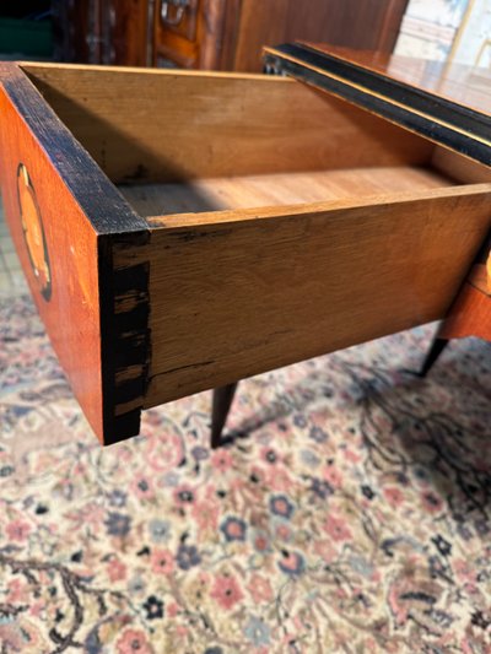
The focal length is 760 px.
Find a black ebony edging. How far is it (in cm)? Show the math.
Position in the image: (124, 334)
Opposite edges: (122, 439), (124, 236)
Apparent size = sqrt((124 - 122)^2 + (439 - 236)^2) = 203 px
Physical size: about 12.7 cm
Depth = focal length * physical size / apparent size = 760 * 12.7 / 203 = 47.5 cm
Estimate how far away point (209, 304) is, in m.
0.496
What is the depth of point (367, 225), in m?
0.529
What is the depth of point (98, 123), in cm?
67.8
